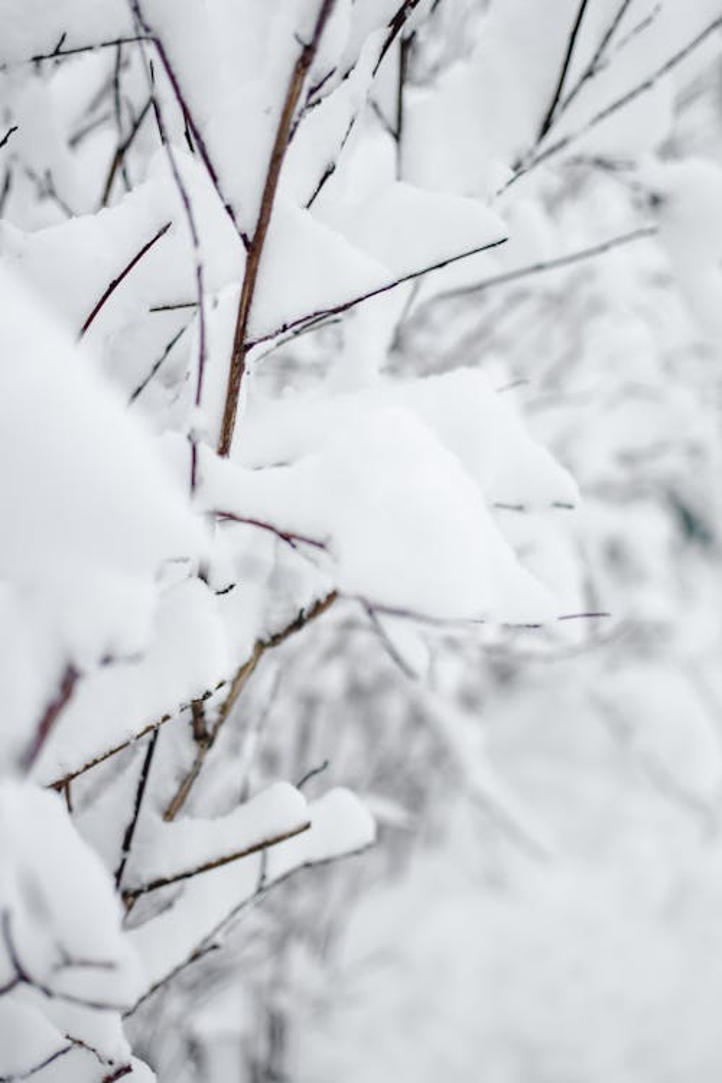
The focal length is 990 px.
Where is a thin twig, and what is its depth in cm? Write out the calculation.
Pixel: (376, 292)
Opposite edges: (249, 344), (506, 237)
Size in pixels = sqrt((506 - 249)^2 + (344 - 237)^2) = 278 px
True size: about 13.6 cm
Distance = focal length * true size / size in pixels = 990 * 13.6 / 278 = 48.4 cm
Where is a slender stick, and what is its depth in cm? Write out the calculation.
Pixel: (549, 263)
Opposite edges: (433, 301), (656, 228)
Size in pixels = sqrt((656 - 433)^2 + (301 - 228)^2) = 235 px
True size: about 16.8 cm
Distance = focal length * true size / size in pixels = 990 * 16.8 / 235 = 70.8 cm
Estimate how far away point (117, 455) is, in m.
0.37
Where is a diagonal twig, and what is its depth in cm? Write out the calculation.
Pixel: (122, 279)
Opposite edges: (78, 337), (166, 223)
Size in pixels = sqrt((166 - 78)^2 + (337 - 223)^2) = 144 px
True size: about 7.2 cm
Distance = focal length * true size / size in pixels = 990 * 7.2 / 144 = 49.5 cm
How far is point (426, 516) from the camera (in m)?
0.42
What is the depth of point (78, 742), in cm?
48.0
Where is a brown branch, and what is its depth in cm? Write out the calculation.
Pixel: (225, 923)
Opposite edges: (124, 1015), (367, 845)
Size in pixels = sqrt((367 - 124)^2 + (1015 - 845)^2) = 297 px
True size: about 18.5 cm
Distance = focal length * true size / size in pixels = 990 * 18.5 / 297 = 61.7 cm
